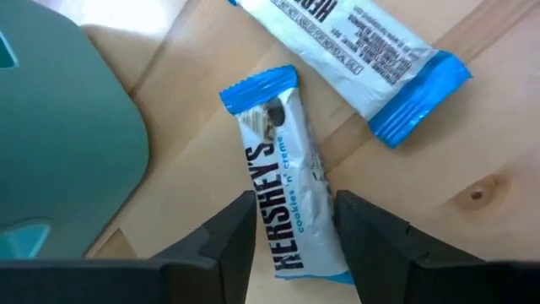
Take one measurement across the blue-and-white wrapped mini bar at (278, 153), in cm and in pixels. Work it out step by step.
Real size: about 8.3 cm
Edges: (255, 75), (316, 277)
Size in the image = sqrt((316 - 255)^2 + (277 - 75)^2) = 211 px
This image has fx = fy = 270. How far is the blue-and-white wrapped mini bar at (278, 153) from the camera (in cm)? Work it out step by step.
Distance = focal length * real size / size in the image = 270 * 8.3 / 211 = 10.6 cm
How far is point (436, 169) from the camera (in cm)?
9.4
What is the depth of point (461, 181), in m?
0.091
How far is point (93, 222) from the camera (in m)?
0.141
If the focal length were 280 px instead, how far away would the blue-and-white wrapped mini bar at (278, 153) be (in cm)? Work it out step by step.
Distance = focal length * real size / size in the image = 280 * 8.3 / 211 = 11.0 cm
